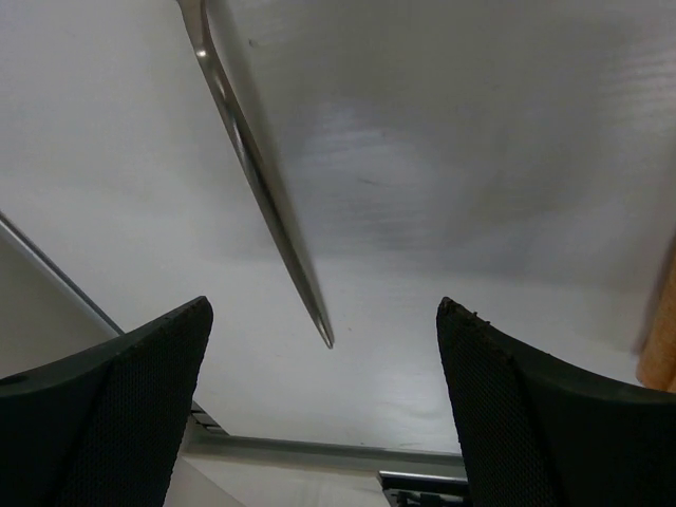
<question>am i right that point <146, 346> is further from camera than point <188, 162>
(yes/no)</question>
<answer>no</answer>
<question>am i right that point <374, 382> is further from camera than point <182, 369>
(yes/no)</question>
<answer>yes</answer>
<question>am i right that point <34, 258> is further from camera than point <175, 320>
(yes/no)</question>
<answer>yes</answer>
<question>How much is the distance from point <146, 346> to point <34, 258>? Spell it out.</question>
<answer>sixteen centimetres</answer>
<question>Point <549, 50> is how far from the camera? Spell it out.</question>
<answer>ten centimetres</answer>
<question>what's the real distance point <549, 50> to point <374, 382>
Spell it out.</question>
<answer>nineteen centimetres</answer>
